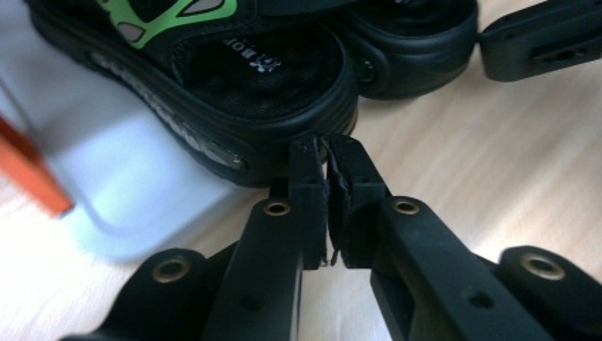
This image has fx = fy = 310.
Compare the depth of pixel (60, 91) and pixel (64, 206); which is closer to the camera?
Answer: pixel (64, 206)
Between pixel (71, 185) and pixel (384, 40), how far is it? (Unit: cm)
Answer: 13.7 cm
Pixel (186, 14) is how far from the camera? (Unit: cm)
Answer: 9.7 cm
distance from pixel (60, 91) to pixel (186, 14)? (Unit: cm)
Answer: 8.6 cm
For pixel (538, 154) and pixel (71, 185), which is farther from the camera?
Answer: pixel (538, 154)
In the actual world, pixel (538, 154) is how far from pixel (92, 188)? (Unit: cm)
Answer: 21.1 cm
What distance separates pixel (384, 40) from the camera? (Unit: cm)
Answer: 12.1 cm
Looking at this photo, what's the depth of pixel (92, 188)? (Unit: cm)
Answer: 12.3 cm
